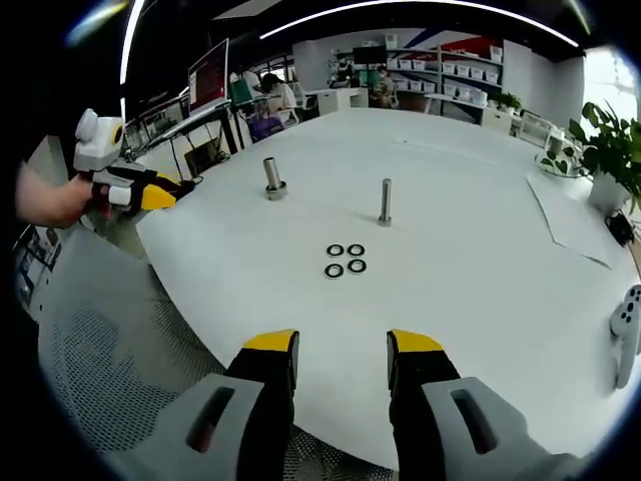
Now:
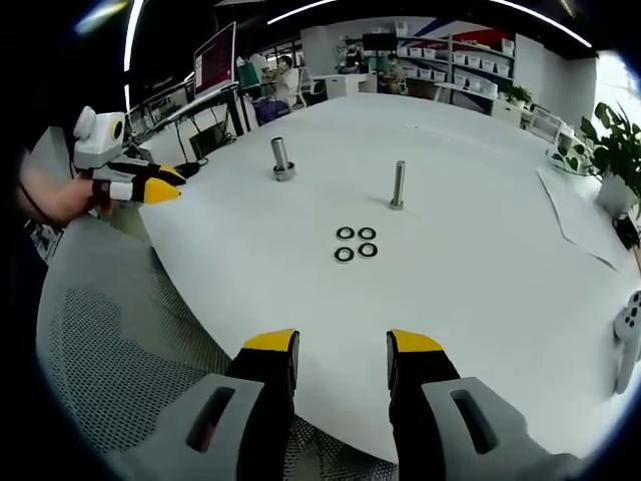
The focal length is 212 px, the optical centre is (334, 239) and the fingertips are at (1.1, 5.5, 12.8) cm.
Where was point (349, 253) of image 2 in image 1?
[339, 269]
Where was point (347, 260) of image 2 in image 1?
[337, 276]
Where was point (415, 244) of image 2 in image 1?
[403, 258]
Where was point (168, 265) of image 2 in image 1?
[165, 276]
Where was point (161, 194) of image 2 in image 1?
[158, 202]
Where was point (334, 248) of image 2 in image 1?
[324, 264]
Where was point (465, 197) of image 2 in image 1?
[453, 210]
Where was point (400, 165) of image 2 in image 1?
[386, 183]
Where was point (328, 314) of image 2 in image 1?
[320, 327]
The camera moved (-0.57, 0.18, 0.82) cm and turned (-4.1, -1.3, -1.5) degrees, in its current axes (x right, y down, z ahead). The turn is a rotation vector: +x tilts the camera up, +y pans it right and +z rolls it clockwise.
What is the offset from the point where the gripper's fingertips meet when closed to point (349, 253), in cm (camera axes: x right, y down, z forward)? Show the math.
Match in image 1: (339, 269)
Lens distortion: small
Without the rotation = (339, 269) rotated by (4.1, 1.3, 1.5) degrees = (343, 254)
Parallax in x = 343 - 349 = -6 px, too small to triangulate
Depth ~ 20.8 cm
Right of the camera = (x - centre x) * depth / focal length = (349 - 334) * 20.8 / 212 = 1.5 cm
Down from the camera = (y - centre y) * depth / focal length = (253 - 239) * 20.8 / 212 = 1.4 cm
From the fingertips = (right, down, depth) - fingertips = (1.5, 1.4, 20.8) - (1.1, 5.5, 12.8) = (0.4, -4.1, 8.0) cm
If I closed now, would that point be between the fingertips? no
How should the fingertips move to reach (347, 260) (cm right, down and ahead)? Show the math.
Match in image 1: (337, 276)
Lens distortion: small
Without the rotation = (337, 276) rotated by (4.1, 1.3, 1.5) degrees = (341, 261)
Parallax in x = 341 - 347 = -6 px, too small to triangulate
Depth ~ 20.4 cm
Right of the camera = (x - centre x) * depth / focal length = (347 - 334) * 20.4 / 212 = 1.3 cm
Down from the camera = (y - centre y) * depth / focal length = (260 - 239) * 20.4 / 212 = 2.0 cm
From the fingertips = (right, down, depth) - fingertips = (1.3, 2.0, 20.4) - (1.1, 5.5, 12.8) = (0.2, -3.5, 7.6) cm
If I closed now, would that point be between the fingertips? no
